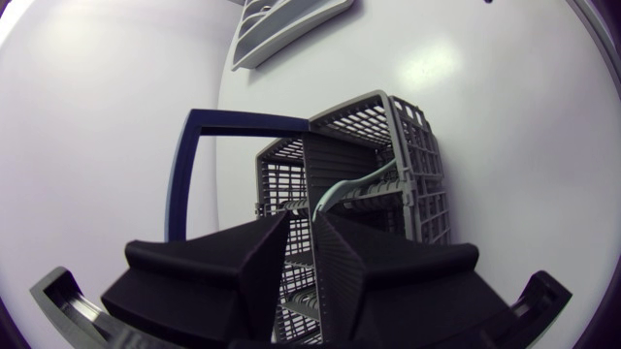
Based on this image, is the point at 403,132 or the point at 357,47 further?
the point at 357,47

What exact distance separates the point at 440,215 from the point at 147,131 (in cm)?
73.9

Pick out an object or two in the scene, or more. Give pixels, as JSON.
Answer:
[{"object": "pale green cutlery handle", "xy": [340, 192]}, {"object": "grey plastic mesh basket", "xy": [417, 165]}]

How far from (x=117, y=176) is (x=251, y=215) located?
427 millimetres

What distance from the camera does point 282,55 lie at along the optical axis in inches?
16.89

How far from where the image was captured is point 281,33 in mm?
354

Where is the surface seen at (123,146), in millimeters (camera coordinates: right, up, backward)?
(-534, 34, -503)

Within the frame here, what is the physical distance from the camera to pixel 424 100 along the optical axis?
20.5 cm

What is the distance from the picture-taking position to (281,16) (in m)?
0.40

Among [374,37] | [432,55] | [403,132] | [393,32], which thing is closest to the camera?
[403,132]

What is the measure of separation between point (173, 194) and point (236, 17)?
1.17 meters

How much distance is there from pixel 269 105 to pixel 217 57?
565 millimetres

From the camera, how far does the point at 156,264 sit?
0.121 feet

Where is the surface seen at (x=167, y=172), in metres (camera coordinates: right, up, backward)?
(-0.408, -0.042, -0.582)

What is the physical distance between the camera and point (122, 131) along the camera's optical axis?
0.51m

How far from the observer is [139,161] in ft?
1.73

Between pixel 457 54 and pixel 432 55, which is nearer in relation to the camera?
pixel 457 54

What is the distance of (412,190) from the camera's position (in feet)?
0.34
